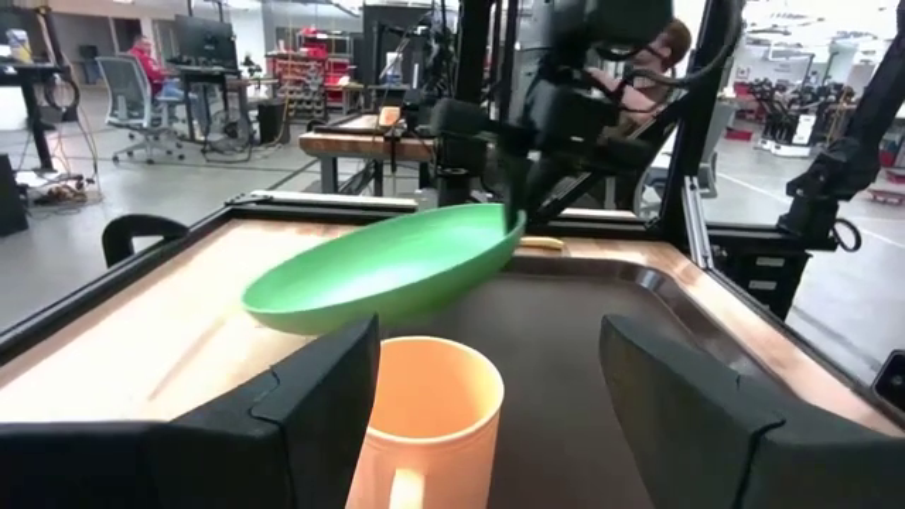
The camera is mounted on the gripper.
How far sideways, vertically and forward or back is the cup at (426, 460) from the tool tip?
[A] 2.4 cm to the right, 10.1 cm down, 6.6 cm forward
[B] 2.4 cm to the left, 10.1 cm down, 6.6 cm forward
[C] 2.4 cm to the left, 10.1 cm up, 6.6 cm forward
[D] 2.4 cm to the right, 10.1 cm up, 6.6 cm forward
[B] 2.4 cm to the left, 10.1 cm down, 6.6 cm forward

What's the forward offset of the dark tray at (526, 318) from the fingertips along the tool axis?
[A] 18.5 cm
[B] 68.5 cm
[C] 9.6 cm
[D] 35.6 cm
[D] 35.6 cm

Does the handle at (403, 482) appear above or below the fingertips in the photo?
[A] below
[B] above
[A] below

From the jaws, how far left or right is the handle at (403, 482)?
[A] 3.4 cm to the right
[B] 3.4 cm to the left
[B] 3.4 cm to the left

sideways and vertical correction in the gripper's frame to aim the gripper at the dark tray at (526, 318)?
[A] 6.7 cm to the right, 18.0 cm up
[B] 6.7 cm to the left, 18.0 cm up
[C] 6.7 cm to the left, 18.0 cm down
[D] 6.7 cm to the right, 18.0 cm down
[D] 6.7 cm to the right, 18.0 cm down

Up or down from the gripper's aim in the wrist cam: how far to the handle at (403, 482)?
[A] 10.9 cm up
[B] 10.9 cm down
[B] 10.9 cm down

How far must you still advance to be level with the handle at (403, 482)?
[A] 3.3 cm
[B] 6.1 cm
[B] 6.1 cm

